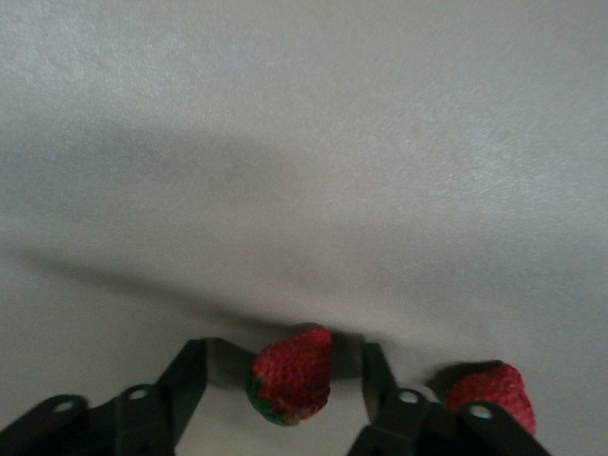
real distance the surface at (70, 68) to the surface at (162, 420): 12.6 centimeters.
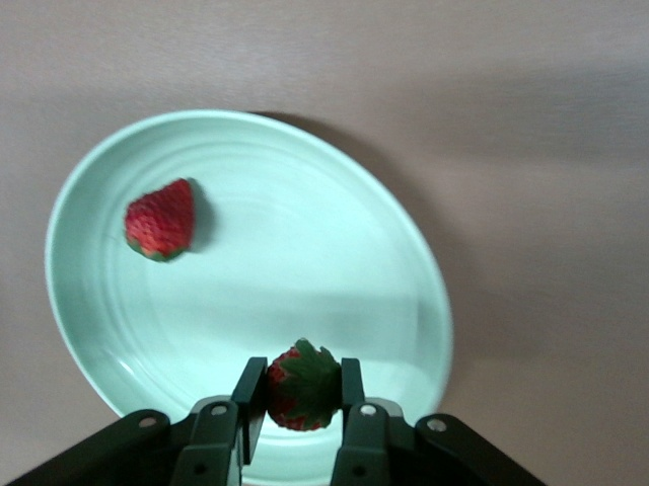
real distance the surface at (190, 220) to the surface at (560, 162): 16.6 centimeters.
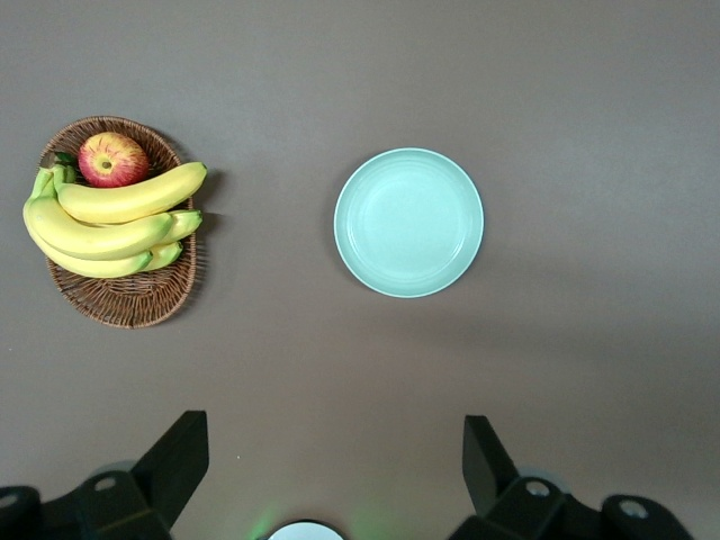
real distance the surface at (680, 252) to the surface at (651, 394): 22.0 centimeters.
